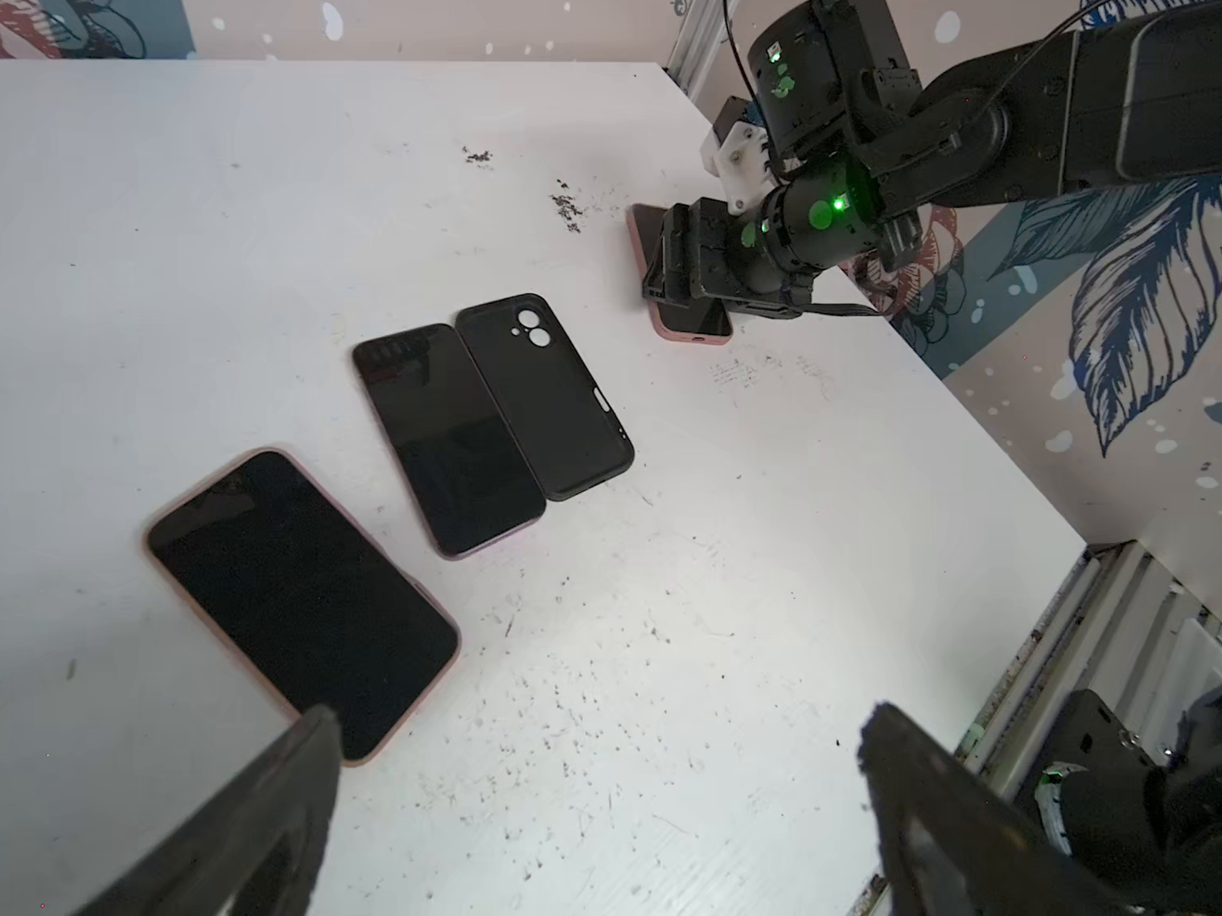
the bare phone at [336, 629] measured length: 0.149 m
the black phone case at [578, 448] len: 0.153 m
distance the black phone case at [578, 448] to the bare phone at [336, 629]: 0.174 m
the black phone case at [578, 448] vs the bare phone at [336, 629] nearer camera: The bare phone
